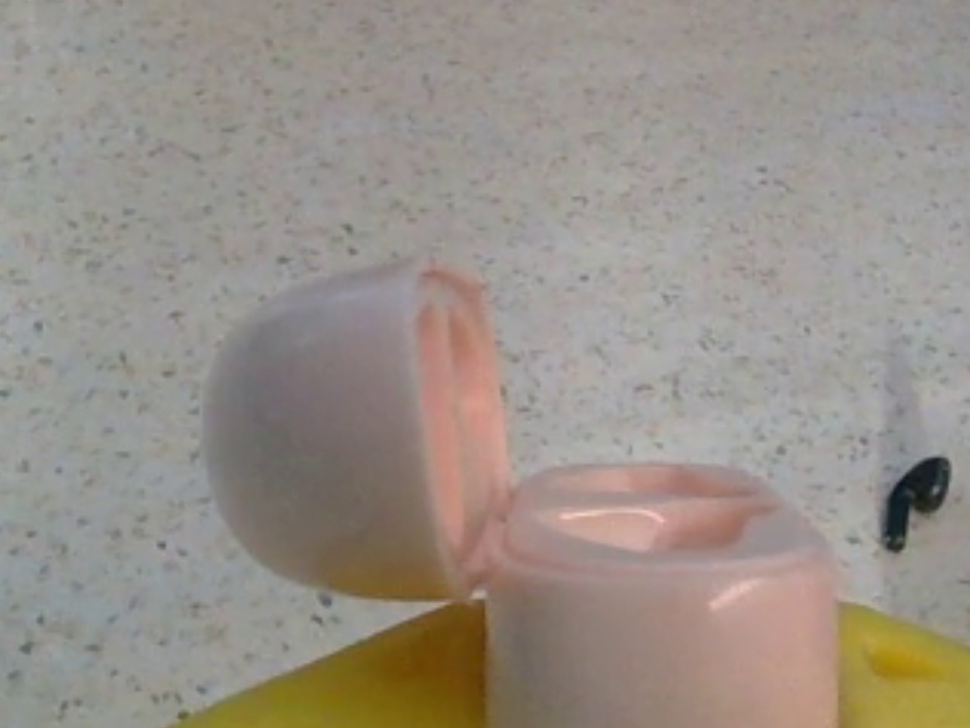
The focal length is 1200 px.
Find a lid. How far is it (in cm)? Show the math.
Position in the image: (357, 465)
Endpoints: (356, 274), (356, 594)
Size in the image = 594 - 274 = 320 px
Real size ≈ 1.8 cm
Depth = focal length * real size / size in the image = 1200 * 1.8 / 320 = 6.8 cm
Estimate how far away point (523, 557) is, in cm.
6.4
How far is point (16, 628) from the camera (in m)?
0.263
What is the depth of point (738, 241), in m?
0.439
